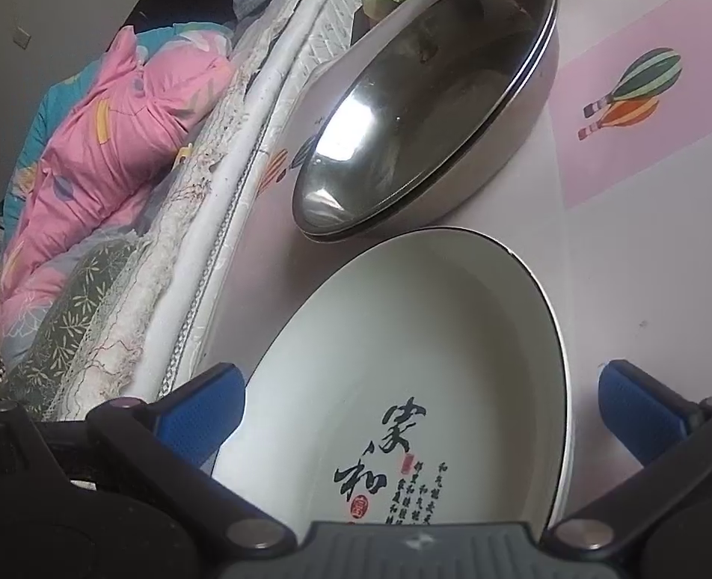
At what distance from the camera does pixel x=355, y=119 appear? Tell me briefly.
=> 360 mm or so.
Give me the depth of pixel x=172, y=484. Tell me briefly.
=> Estimated at 70 mm.
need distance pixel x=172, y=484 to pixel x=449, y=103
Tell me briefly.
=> Roughly 290 mm in a straight line.
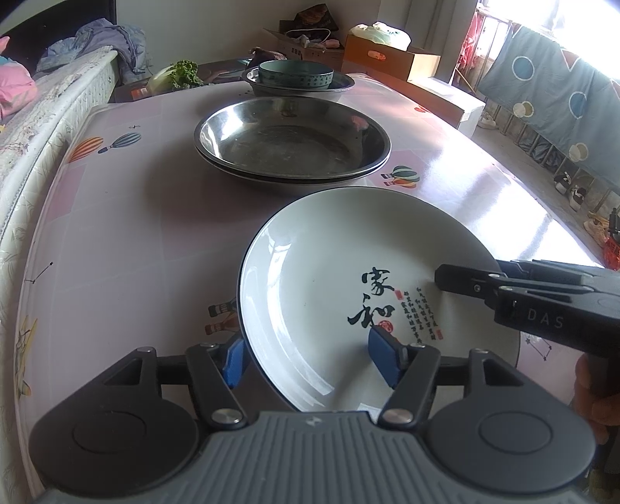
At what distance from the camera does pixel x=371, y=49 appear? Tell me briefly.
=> 860 mm or so.
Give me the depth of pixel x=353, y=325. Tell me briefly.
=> Estimated at 173 mm.
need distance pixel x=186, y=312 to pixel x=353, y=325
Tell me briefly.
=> Roughly 106 mm in a straight line.
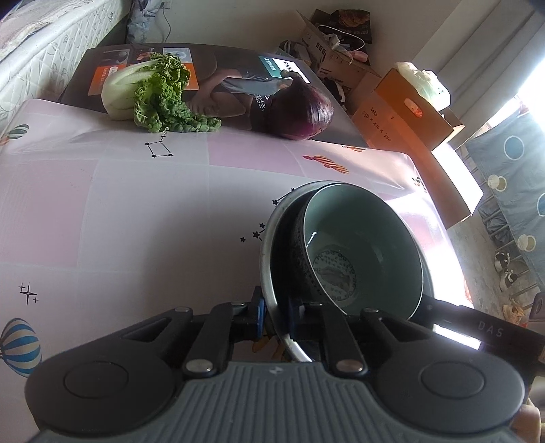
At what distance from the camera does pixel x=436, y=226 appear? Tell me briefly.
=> 332 mm or so.
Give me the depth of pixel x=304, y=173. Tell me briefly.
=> Estimated at 263 mm.
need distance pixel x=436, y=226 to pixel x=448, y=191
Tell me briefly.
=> Roughly 489 mm in a straight line.
